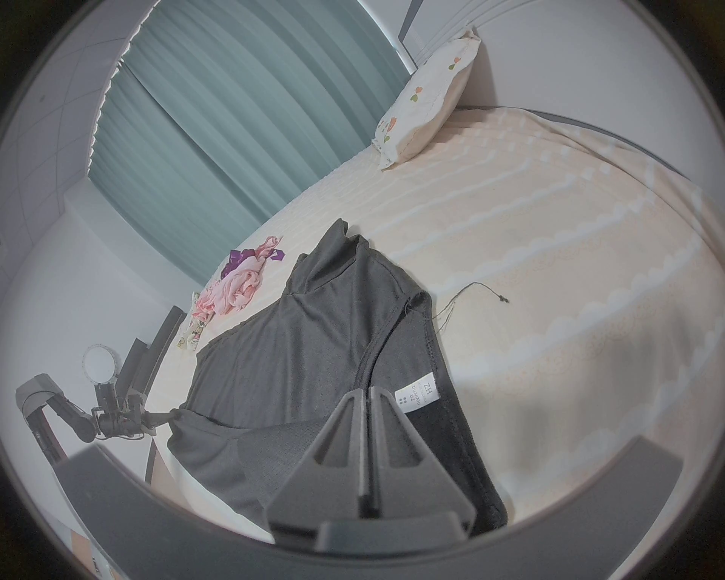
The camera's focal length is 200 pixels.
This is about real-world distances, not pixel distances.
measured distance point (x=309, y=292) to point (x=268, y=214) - 166.9 cm
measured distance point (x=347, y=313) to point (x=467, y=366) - 13.4 cm
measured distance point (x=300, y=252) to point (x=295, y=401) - 33.6 cm
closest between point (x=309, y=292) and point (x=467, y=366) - point (x=467, y=366)
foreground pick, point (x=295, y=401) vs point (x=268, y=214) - point (x=295, y=401)
